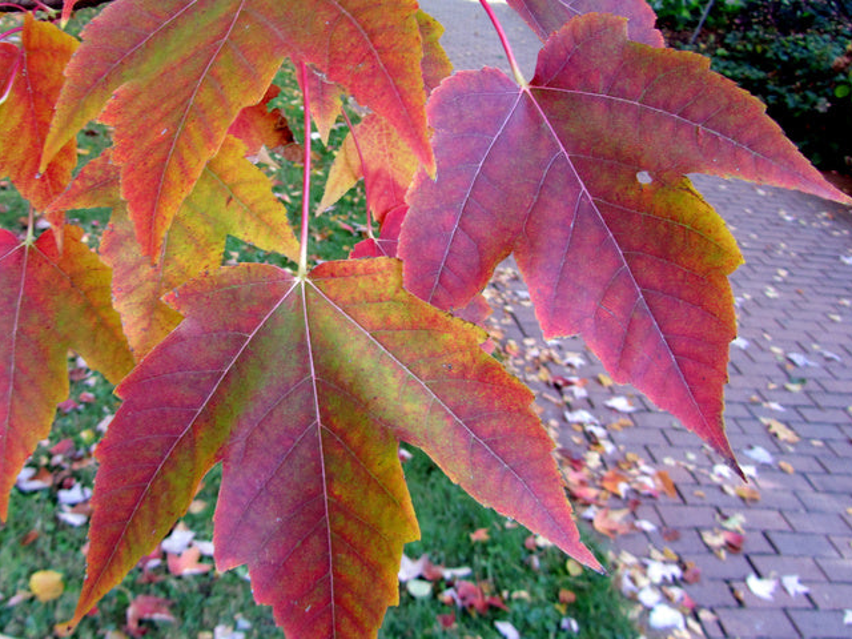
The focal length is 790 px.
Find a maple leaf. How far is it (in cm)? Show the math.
Location: (602, 205)
Endpoints: (462, 73), (734, 333)
Size in the image = √((734 − 462)² + (333 − 73)²) = 376 px
True size ≈ 7.4 cm
Distance from the camera = focal length × true size ÷ size in the image = 790 × 7.4 ÷ 376 = 15.5 cm
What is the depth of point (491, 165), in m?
0.160
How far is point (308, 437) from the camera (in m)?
0.154
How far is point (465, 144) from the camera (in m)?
0.159
